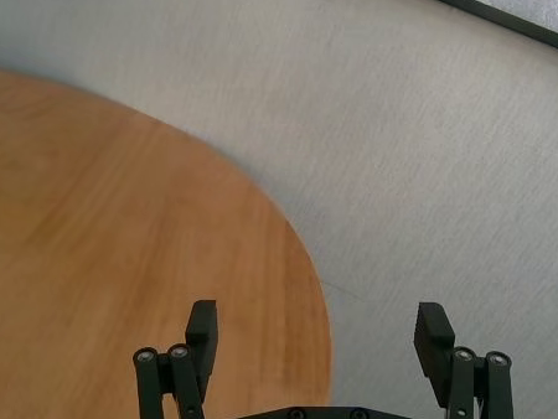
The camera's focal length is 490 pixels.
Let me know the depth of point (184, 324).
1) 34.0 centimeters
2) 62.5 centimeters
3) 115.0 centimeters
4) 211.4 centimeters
1)
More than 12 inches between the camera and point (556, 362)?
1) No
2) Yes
2)
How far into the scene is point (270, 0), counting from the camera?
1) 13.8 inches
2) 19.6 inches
2)
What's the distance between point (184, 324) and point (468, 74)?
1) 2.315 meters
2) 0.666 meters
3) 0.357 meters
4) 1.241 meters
3)
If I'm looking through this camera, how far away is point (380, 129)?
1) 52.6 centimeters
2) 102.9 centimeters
1)
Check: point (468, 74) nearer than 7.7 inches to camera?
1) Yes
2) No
2)
